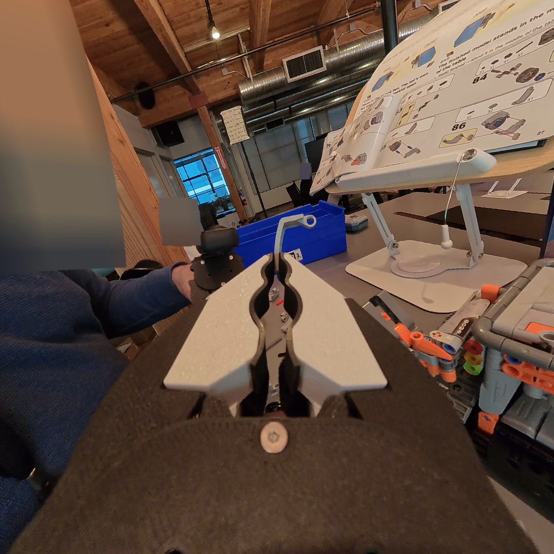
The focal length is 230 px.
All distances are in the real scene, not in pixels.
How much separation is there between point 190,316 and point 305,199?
15.106ft

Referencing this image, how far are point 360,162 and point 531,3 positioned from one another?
207 mm

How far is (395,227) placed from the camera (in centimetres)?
60.4

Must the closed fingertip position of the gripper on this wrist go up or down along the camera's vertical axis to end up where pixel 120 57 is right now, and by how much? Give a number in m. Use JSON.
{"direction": "up", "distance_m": 3.048}

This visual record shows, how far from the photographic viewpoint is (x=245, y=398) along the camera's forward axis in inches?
10.12

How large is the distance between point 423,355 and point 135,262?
0.809m

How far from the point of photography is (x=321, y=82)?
4494 mm

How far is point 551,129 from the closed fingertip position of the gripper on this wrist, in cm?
25.7

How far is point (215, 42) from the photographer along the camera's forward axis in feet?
11.920

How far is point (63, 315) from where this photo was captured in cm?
25.5

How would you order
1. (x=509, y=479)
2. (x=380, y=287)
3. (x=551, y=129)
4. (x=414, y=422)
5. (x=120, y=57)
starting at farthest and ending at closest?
(x=120, y=57) → (x=380, y=287) → (x=551, y=129) → (x=509, y=479) → (x=414, y=422)

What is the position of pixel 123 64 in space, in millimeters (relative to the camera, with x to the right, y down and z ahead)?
(-2243, -3099, 3394)

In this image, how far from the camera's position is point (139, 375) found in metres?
0.065

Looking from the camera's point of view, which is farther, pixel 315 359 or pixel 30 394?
pixel 30 394

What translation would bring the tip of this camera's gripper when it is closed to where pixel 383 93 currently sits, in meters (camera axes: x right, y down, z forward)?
(0.176, -0.288, 0.231)

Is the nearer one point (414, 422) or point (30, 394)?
point (414, 422)

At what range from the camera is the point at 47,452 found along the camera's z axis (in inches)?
7.60

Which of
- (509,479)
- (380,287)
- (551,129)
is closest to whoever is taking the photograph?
(509,479)

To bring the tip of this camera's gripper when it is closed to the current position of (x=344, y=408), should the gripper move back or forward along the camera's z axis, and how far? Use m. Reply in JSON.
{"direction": "back", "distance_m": 0.094}

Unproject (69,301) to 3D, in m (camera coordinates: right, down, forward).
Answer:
(-0.239, 0.028, 0.268)

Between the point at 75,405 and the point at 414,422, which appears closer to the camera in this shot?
the point at 414,422

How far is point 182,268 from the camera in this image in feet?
1.264

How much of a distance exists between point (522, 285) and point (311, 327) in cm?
15.1

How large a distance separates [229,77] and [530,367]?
18.136ft

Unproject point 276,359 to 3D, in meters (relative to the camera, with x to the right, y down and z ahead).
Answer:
(-0.001, 0.112, 0.315)

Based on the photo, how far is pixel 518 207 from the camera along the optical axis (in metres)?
0.486
